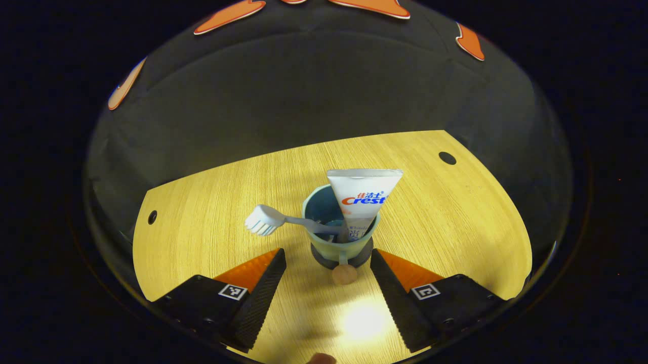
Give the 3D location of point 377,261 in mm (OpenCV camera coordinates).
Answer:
(50, 80, 127)

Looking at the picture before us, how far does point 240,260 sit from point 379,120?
0.493 m

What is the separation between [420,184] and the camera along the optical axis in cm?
35.4

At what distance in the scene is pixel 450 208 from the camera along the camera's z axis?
0.295m

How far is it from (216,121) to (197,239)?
309mm

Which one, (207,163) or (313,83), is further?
(207,163)

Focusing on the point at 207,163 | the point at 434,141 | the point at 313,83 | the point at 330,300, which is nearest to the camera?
the point at 330,300

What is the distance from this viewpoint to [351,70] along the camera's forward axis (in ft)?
0.784

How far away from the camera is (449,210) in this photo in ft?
0.957

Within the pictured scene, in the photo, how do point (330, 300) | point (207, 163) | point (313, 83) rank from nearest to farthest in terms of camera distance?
point (330, 300) < point (313, 83) < point (207, 163)

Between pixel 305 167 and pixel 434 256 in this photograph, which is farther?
pixel 305 167

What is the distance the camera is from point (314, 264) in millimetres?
247

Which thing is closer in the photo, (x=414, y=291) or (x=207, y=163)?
(x=414, y=291)

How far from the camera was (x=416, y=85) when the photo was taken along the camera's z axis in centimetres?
29.0

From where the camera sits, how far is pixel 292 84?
0.800 ft

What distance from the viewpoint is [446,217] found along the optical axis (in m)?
0.280

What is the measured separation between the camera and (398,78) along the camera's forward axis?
0.892 feet

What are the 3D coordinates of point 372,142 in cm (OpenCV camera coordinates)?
(14.1, -13.6, 43.5)

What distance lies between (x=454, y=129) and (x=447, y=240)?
1.800 ft

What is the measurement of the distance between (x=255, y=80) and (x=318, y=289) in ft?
1.398

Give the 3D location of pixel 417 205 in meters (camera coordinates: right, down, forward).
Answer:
(0.210, 0.053, 0.313)

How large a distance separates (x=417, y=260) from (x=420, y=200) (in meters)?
0.159

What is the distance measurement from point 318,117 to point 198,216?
0.408m
